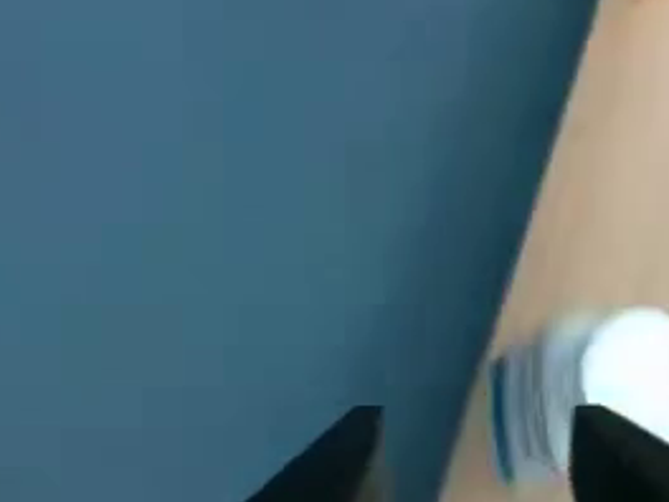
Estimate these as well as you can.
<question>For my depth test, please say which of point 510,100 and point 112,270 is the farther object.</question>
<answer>point 510,100</answer>
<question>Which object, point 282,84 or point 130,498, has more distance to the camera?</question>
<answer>point 282,84</answer>
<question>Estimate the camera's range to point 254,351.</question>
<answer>32.7 cm</answer>
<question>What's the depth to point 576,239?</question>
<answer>31.2 cm</answer>
